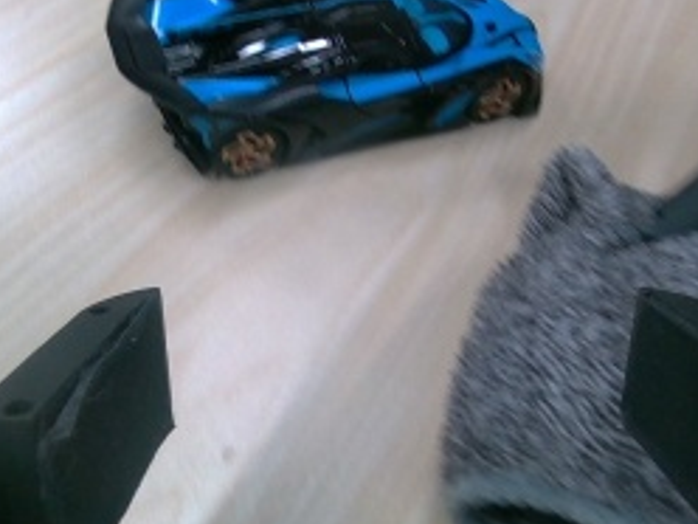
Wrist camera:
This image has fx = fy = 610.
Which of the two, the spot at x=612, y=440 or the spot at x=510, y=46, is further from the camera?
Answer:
The spot at x=510, y=46
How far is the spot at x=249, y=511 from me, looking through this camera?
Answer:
Roughly 5.6 inches
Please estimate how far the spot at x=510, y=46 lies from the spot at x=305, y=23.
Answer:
Roughly 2.8 inches
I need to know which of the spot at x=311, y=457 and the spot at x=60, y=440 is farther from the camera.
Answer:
The spot at x=311, y=457
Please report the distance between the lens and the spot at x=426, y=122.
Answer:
Roughly 8.4 inches
